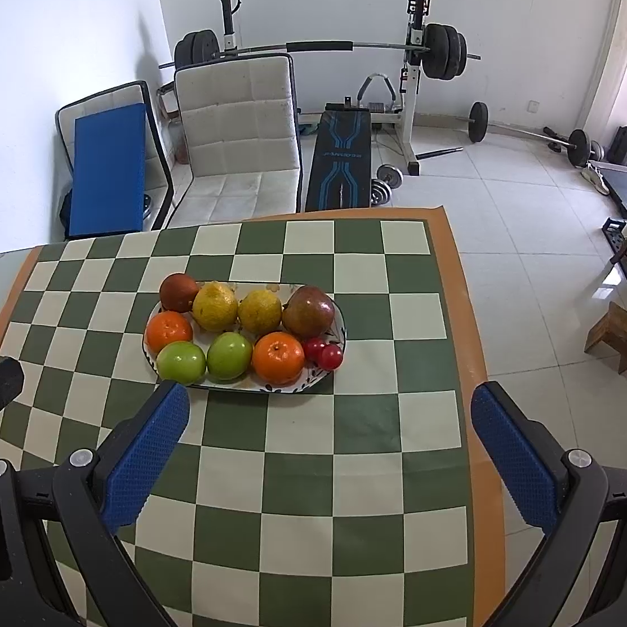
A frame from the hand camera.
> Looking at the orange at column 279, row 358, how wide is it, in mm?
around 61 mm
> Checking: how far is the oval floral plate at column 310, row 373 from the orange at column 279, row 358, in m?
around 0.051 m
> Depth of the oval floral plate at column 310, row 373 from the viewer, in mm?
around 421 mm
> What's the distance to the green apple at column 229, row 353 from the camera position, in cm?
around 39.5 cm
